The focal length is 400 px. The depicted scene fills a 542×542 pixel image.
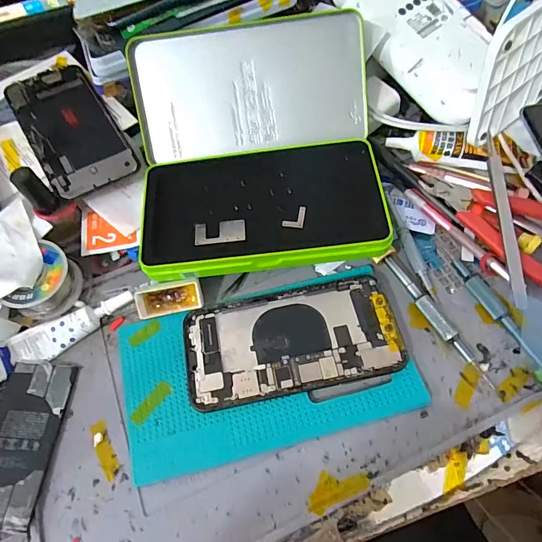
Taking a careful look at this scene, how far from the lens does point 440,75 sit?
1.120 ft

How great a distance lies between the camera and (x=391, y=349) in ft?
0.896

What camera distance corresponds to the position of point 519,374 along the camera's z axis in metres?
0.270

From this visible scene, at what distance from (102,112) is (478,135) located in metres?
0.326

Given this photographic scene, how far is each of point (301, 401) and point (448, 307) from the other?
0.431ft

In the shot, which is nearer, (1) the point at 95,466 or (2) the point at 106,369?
(1) the point at 95,466

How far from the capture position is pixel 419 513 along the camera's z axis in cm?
24.2

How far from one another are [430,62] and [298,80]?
0.115m

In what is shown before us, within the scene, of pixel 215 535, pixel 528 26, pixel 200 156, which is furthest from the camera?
pixel 200 156

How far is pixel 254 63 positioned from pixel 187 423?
0.283 m

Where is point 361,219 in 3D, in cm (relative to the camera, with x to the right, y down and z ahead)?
(6.8, -3.9, 30.0)

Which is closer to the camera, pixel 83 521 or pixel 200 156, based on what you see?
pixel 83 521

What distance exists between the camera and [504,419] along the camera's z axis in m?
0.259

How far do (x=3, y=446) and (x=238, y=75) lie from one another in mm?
323

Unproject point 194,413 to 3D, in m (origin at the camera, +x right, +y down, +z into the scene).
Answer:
(-0.051, 0.096, 0.267)

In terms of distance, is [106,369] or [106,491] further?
[106,369]

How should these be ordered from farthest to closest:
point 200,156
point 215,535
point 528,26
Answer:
point 200,156
point 528,26
point 215,535

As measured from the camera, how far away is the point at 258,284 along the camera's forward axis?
318mm

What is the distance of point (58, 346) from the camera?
0.296 m

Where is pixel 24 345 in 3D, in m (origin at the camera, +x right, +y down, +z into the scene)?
(-0.184, 0.056, 0.297)

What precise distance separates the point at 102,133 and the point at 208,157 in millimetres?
96

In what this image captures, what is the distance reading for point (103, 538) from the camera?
241mm

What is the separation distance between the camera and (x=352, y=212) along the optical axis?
0.304m
